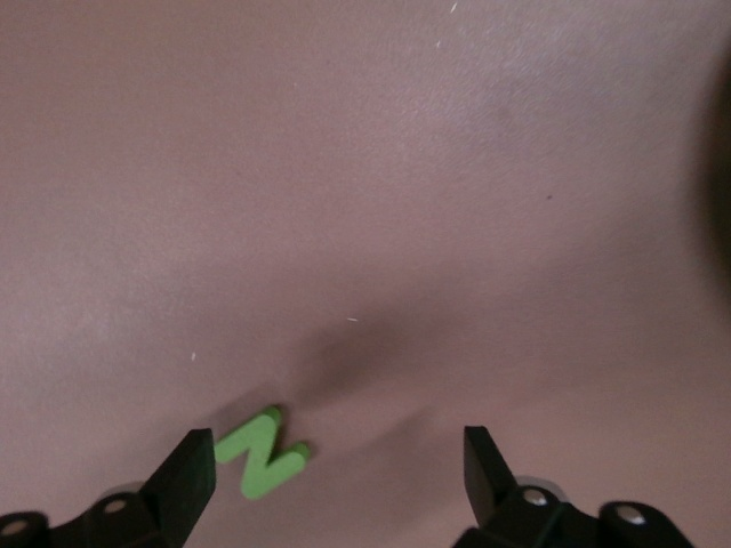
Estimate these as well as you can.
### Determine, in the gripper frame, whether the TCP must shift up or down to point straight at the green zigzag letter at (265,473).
Down

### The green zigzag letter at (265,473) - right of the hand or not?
No

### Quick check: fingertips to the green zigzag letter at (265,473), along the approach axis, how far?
19 mm

